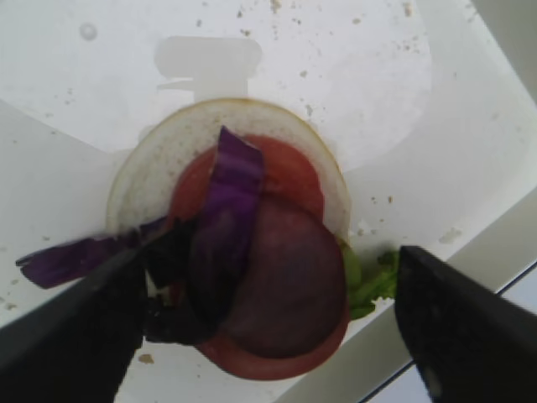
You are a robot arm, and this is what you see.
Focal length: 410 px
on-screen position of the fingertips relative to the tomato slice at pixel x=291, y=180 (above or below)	Below.
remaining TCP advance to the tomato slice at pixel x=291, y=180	4 cm.
